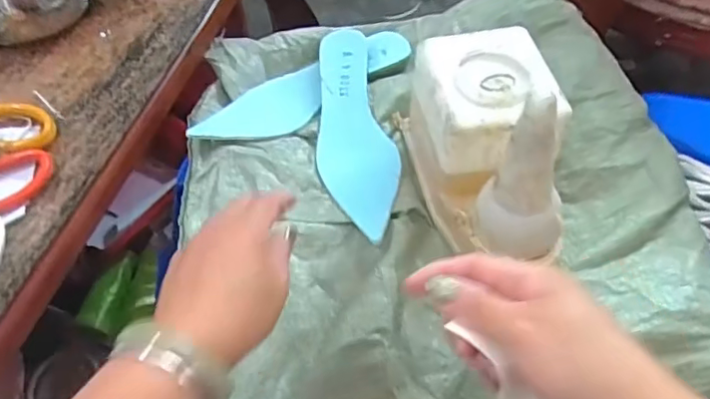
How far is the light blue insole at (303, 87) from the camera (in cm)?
59.9
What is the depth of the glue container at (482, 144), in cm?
46.6
